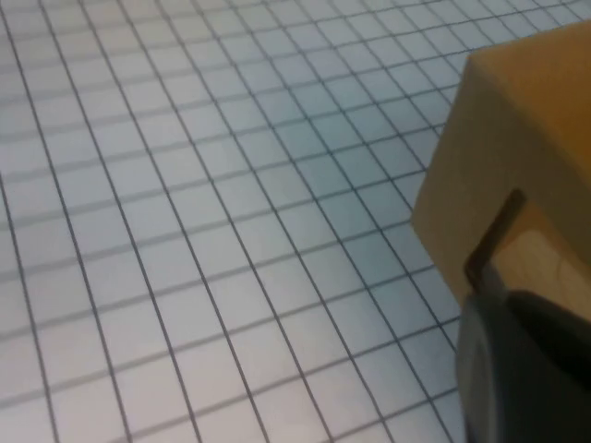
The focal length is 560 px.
Comparing the point at (78, 328) with the point at (328, 271), the object at greater depth is the point at (328, 271).
The point at (351, 319) lies at roughly 16 inches from the camera.
The point at (424, 422) lies at roughly 14 inches from the camera.
In camera coordinates, the point at (77, 260) has a depth of 15 inches.
In this image, the depth of the point at (286, 329) is roughly 15 inches.
